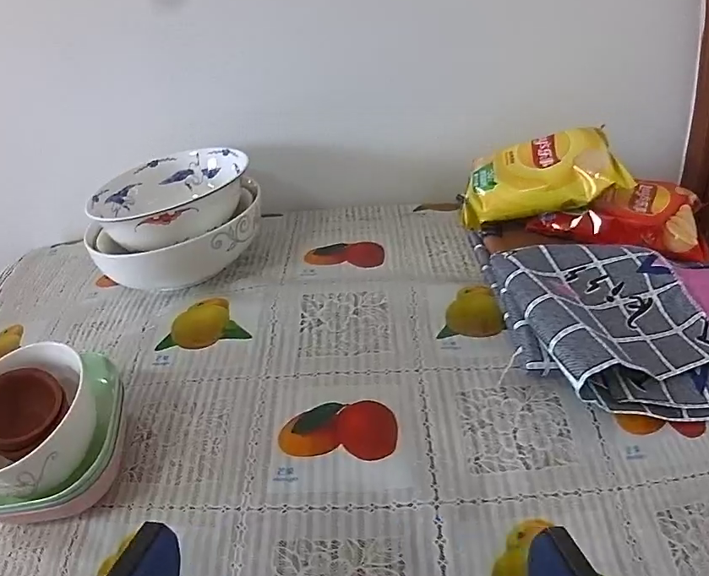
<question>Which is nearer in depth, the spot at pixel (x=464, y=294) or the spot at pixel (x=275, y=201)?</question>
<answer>The spot at pixel (x=464, y=294), I think.</answer>
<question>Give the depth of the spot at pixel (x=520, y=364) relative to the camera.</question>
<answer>39.6 cm from the camera.</answer>
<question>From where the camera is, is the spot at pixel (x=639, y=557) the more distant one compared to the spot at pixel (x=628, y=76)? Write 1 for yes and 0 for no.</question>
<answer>0</answer>
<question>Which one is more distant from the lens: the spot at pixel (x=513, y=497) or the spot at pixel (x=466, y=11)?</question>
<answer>The spot at pixel (x=466, y=11) sits farther back.</answer>
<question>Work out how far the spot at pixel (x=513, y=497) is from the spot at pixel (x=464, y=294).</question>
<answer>I get 20.8 cm.</answer>
